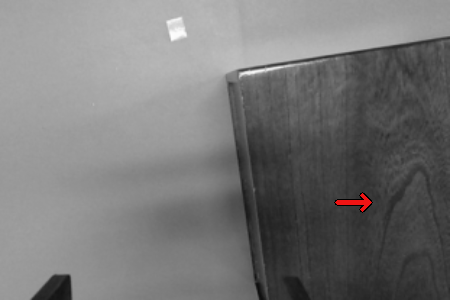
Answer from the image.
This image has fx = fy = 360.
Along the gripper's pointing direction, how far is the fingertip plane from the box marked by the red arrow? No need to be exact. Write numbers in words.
Eighteen centimetres.
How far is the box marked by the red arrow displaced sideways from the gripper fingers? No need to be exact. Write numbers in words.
Right: eighteen centimetres.
